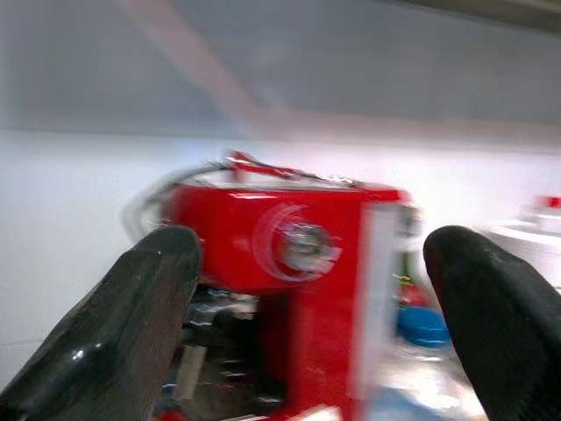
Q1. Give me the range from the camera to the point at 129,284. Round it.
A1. Its depth is about 7cm.

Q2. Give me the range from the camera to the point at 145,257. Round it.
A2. Its depth is about 7cm.

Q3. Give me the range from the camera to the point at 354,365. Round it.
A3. Its depth is about 38cm.

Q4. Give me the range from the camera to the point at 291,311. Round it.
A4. Its depth is about 36cm.

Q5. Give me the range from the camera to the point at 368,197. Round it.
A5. Its depth is about 36cm.

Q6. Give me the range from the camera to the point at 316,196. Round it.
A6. Its depth is about 33cm.

